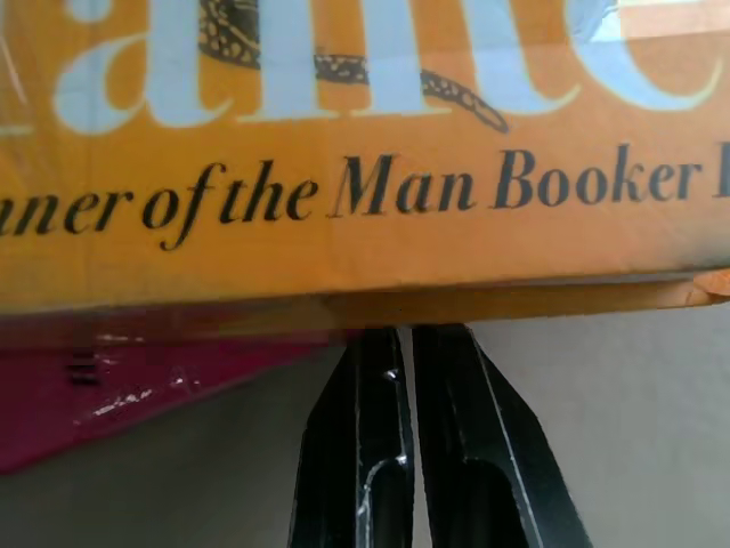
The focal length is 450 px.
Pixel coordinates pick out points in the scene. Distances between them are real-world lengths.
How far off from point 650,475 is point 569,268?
0.074 metres

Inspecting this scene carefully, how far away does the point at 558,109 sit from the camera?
55 mm

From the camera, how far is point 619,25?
0.058 m

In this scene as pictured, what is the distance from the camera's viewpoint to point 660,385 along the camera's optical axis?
10.4 centimetres

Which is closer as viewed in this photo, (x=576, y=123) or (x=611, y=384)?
(x=576, y=123)

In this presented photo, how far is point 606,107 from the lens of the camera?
5.5 cm

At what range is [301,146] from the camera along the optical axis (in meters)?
0.055

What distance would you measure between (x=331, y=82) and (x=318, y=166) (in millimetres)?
11

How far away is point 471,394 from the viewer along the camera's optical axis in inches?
2.60

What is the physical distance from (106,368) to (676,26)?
4.33 inches

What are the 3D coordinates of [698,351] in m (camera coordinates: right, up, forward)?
(0.081, -0.019, 0.106)

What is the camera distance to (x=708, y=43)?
0.185ft

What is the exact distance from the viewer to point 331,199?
54 millimetres

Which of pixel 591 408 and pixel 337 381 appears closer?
pixel 337 381

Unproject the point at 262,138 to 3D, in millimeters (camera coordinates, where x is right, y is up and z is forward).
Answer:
(-12, 16, 55)

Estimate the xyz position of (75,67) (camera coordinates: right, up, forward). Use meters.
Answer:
(-0.037, 0.027, 0.057)

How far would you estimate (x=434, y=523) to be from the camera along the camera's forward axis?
0.228 ft

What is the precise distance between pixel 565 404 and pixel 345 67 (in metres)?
0.085

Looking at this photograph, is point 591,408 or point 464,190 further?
point 591,408

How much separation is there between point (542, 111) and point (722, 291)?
0.039m

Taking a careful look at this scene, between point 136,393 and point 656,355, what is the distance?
0.116 meters
